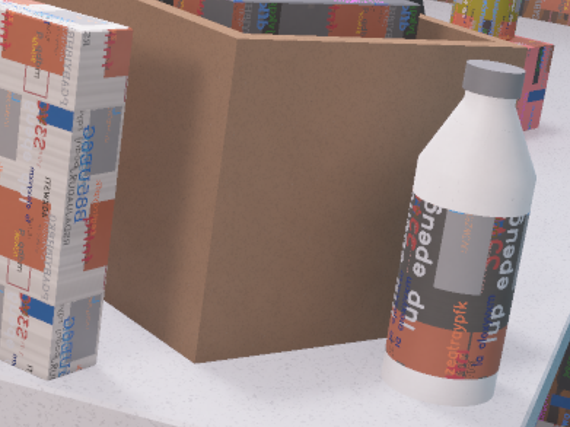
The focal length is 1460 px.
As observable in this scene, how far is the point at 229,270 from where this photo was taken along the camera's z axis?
0.75 meters

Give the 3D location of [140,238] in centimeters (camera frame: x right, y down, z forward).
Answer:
(-7.8, 1.3, 79.2)

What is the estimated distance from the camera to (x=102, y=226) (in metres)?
0.71

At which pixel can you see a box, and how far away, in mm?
[18,177], 698 mm

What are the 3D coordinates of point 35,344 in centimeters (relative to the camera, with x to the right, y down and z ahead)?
(-12.0, 6.3, 70.8)

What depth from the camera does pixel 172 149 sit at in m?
0.76

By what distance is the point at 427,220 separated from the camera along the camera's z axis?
0.73 m

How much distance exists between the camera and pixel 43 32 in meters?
0.68

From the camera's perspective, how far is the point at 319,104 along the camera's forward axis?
751 millimetres

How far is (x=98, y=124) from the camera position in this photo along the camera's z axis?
0.69 meters

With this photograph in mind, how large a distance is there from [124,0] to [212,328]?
18.3 cm

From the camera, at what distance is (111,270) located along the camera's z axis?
0.82 metres

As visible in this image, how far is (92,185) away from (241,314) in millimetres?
116

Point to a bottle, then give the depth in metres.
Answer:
(462, 247), 0.724 metres
